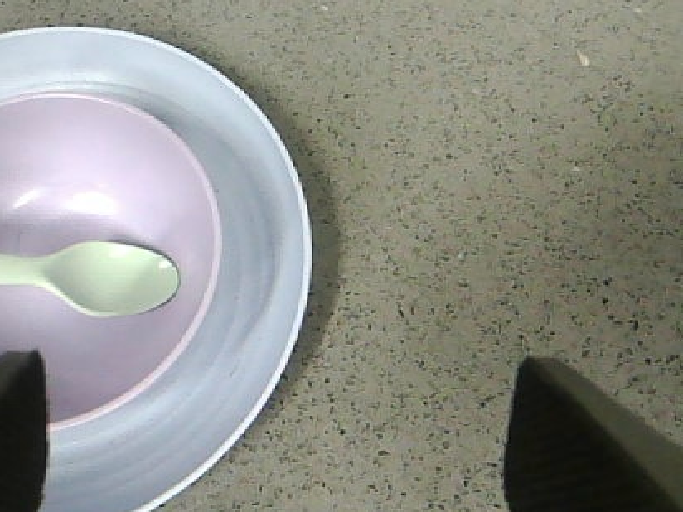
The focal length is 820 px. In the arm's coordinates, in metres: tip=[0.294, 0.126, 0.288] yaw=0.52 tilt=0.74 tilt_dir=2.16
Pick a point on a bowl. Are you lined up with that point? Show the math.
Bowl: pixel (128, 446)
Spot straight below the gripper: (307, 482)
Gap right in the image ≈ -0.069 m
Gap up in the image ≈ 0.012 m
Image right, in the arm's axes = (cos(yaw), sin(yaw)) = (cos(0.52), sin(0.52)) = (0.868, 0.497)
Image up, in the arm's axes = (-sin(yaw), cos(yaw)) = (-0.497, 0.868)
Move = gap right · image right + gap up · image up = -0.069 · (0.868, 0.497) + 0.012 · (-0.497, 0.868) = (-0.066, -0.024) m
Goal = tip + move = (0.294, 0.126) + (-0.066, -0.024) = (0.228, 0.102) m
Length of the move = √((-0.066)² + (-0.024)²) = 0.070 m
Lined up (within 0.02 m)? 0.070 ≥ 0.02, so no
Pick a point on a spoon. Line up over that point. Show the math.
Spoon: pixel (106, 277)
Spot straight below the gripper: (307, 482)
Gap right in the image ≈ -0.082 m
Gap up in the image ≈ 0.077 m
Image right, in the arm's axes = (cos(yaw), sin(yaw)) = (cos(0.52), sin(0.52)) = (0.868, 0.497)
Image up, in the arm's axes = (-sin(yaw), cos(yaw)) = (-0.497, 0.868)
Move = gap right · image right + gap up · image up = -0.082 · (0.868, 0.497) + 0.077 · (-0.497, 0.868) = (-0.109, 0.026) m
Goal = tip + move = (0.294, 0.126) + (-0.109, 0.026) = (0.185, 0.152) m
Length of the move = √((-0.109)² + 0.026²) = 0.112 m
Lined up before the move (within 0.02 m)? 0.112 ≥ 0.02, so no
